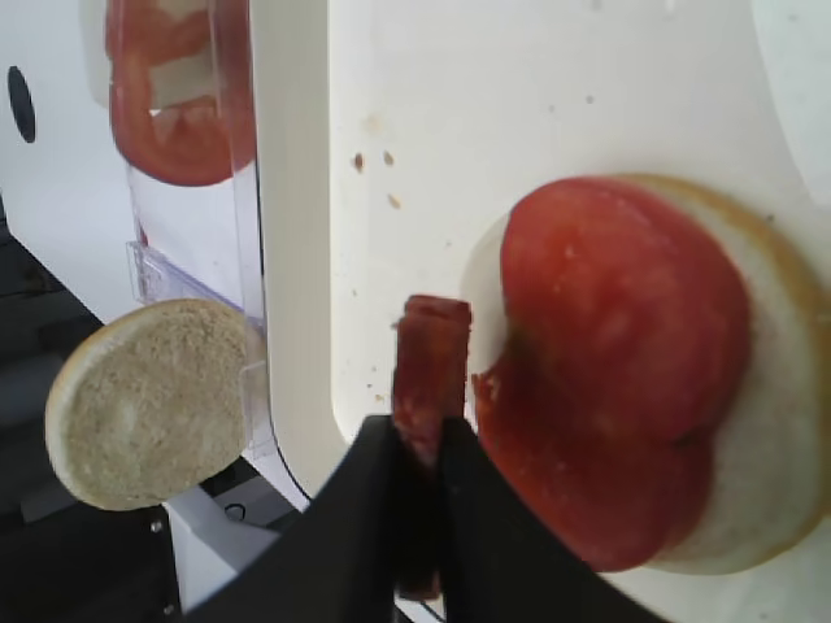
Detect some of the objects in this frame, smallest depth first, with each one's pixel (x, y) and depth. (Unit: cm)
1. red tomato slice: [610, 388], 13.4 cm
2. white tray: [395, 135], 19.8 cm
3. clear plastic container: [178, 92], 21.9 cm
4. red tomato slice: [191, 143], 22.9 cm

